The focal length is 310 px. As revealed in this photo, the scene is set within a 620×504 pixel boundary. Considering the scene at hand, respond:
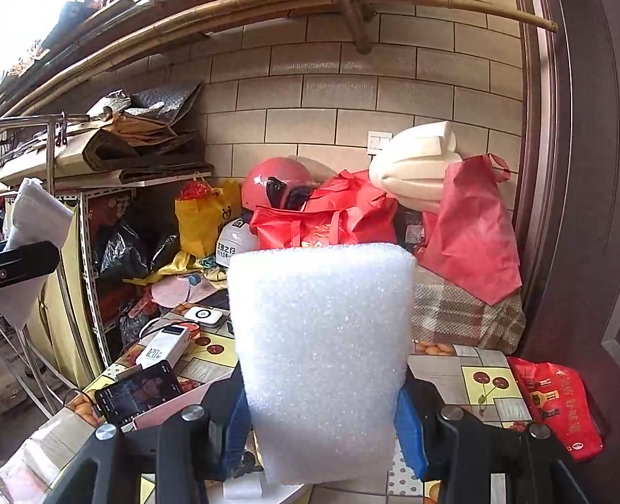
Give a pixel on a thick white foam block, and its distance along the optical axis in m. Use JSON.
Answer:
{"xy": [321, 336], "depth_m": 0.078}

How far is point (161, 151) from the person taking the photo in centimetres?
97.8

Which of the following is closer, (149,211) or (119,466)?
(119,466)

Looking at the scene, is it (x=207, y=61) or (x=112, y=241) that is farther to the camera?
(x=207, y=61)

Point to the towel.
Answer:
(34, 216)

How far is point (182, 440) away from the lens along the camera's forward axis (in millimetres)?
62

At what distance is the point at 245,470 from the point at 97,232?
3.611ft

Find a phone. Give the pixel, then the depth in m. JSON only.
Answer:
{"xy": [137, 398], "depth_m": 0.426}

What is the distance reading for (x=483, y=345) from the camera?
694 millimetres

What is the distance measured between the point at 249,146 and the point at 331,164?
0.338 metres

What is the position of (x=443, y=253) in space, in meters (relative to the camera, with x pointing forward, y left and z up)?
(0.718, -0.331, 0.000)

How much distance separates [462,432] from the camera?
6.1 cm

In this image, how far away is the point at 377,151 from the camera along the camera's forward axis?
103.0 cm

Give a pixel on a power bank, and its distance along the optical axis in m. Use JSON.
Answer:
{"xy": [164, 346], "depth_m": 0.579}

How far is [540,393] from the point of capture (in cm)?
57.3

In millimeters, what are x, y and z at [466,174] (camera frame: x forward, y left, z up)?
(670, -381, 196)

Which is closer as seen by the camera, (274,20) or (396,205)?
(396,205)

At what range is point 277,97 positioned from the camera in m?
1.075

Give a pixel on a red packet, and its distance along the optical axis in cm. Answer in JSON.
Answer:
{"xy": [556, 406], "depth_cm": 51.4}

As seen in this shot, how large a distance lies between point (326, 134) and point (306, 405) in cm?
109.6

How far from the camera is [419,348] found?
0.669 metres

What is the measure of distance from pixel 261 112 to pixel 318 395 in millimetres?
1197
